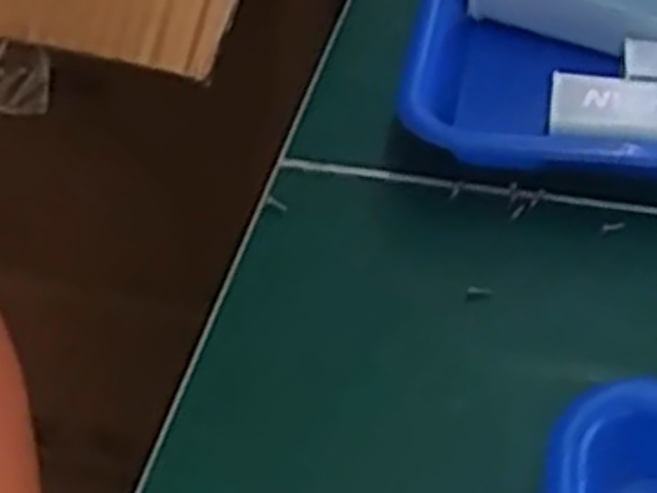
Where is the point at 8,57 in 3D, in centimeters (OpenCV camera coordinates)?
(-12.8, -7.8, 48.8)

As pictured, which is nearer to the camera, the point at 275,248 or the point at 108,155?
the point at 275,248

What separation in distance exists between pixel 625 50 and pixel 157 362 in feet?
1.420

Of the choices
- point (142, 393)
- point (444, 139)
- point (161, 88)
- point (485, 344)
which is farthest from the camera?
point (142, 393)

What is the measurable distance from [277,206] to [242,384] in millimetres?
74

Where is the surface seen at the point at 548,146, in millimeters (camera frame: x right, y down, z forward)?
(82, -38, 407)

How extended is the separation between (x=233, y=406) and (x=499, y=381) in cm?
8.7

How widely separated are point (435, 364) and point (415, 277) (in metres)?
0.038

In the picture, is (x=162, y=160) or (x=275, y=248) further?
(x=162, y=160)

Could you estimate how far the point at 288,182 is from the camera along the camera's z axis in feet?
1.419

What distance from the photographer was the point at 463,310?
387 millimetres

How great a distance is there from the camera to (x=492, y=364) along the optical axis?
37.3 centimetres

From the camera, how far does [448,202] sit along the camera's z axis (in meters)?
0.420

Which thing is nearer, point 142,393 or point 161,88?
point 161,88

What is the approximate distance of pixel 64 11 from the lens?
46.2 centimetres

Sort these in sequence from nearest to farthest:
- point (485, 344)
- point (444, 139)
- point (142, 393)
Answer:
point (485, 344), point (444, 139), point (142, 393)

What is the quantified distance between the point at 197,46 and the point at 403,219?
0.112 meters

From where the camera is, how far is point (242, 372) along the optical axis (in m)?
0.382

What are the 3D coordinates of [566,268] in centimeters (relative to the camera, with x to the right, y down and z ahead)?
(8.6, 0.8, 39.5)

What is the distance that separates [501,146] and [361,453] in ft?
0.418

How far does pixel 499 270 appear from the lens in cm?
39.7

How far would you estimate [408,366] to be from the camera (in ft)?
1.241

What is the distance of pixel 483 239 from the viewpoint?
411 millimetres
